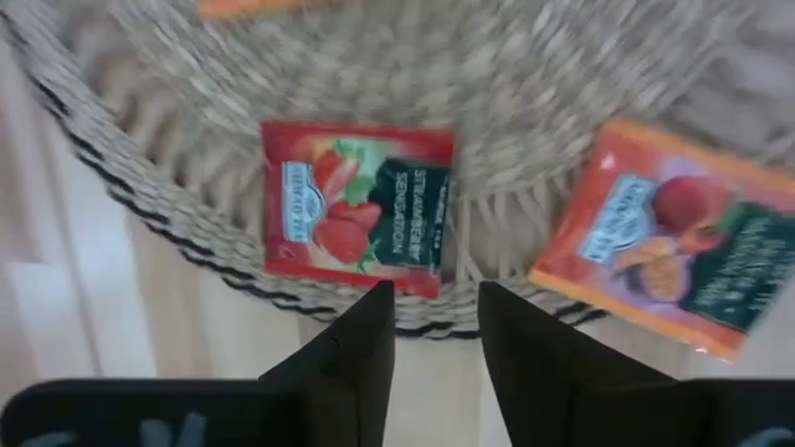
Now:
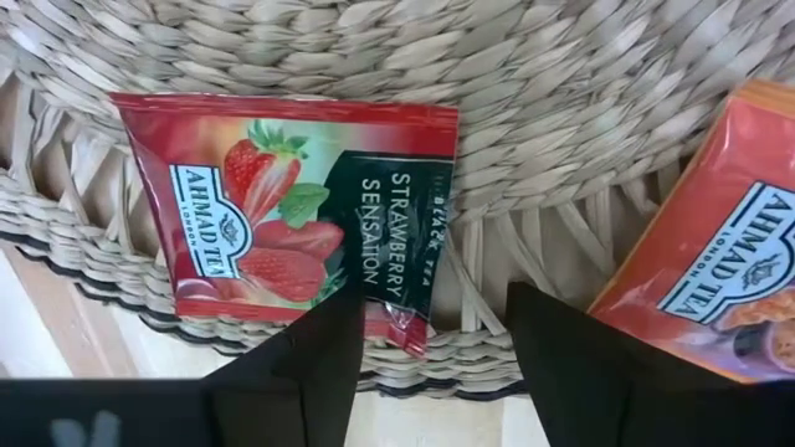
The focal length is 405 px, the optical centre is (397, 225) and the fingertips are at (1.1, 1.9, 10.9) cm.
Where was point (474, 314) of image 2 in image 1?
[464, 268]
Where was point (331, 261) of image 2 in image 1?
[373, 231]
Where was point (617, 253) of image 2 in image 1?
[552, 221]
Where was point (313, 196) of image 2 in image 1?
[366, 185]
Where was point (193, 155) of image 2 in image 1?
[298, 157]
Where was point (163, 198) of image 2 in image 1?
[274, 183]
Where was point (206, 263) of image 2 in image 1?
[291, 229]
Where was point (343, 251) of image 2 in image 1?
[381, 224]
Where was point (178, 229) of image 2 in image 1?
[278, 204]
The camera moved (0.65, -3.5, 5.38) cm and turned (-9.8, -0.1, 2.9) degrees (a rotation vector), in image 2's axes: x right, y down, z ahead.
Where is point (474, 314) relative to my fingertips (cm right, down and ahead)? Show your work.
In image 1: (464, 268)
Lens distortion: small
Without the rotation = (464, 268) rotated by (9.8, 0.1, -2.9) degrees = (465, 195)
Parallax in y = 195 - 314 = -119 px
Pixels from centre = 195 - 225 = -30 px
Depth = (focal length * move down - pixels from centre * move ahead) / parallax = (405 * (-3.5) - (-30) * 5.38) / (-119) = (-1417.5 - (-161.4)) / (-119) = -1256.1 / (-119) = 10.6 cm
Right of the camera = (x - centre x) * depth / focal length = (474 - 397) * 10.6 / 405 = 2.0 cm
Down from the camera = (y - centre y) * depth / focal length = (314 - 225) * 10.6 / 405 = 2.3 cm
Offset = (right, down, depth) - fingertips = (2.0, 2.3, 10.6) - (1.1, 1.9, 10.9) = (0.9, 0.4, -0.3) cm
Between the fingers? yes
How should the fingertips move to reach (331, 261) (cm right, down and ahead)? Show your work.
In image 1: (373, 231)
Lens distortion: small
Without the rotation = (373, 231) rotated by (9.8, 0.1, -2.9) degrees = (372, 162)
Parallax in y = 162 - 261 = -99 px
Pixels from centre = 162 - 225 = -63 px
Depth = (focal length * move down - pixels from centre * move ahead) / parallax = (405 * (-3.5) - (-63) * 5.38) / (-99) = (-1417.5 - (-338.94)) / (-99) = -1078.56 / (-99) = 10.9 cm
Right of the camera = (x - centre x) * depth / focal length = (331 - 397) * 10.9 / 405 = -1.8 cm
Down from the camera = (y - centre y) * depth / focal length = (261 - 225) * 10.9 / 405 = 1.0 cm
Offset = (right, down, depth) - fingertips = (-1.8, 1.0, 10.9) - (1.1, 1.9, 10.9) = (-2.9, -0.9, 0.0) cm
Between the fingers? maybe
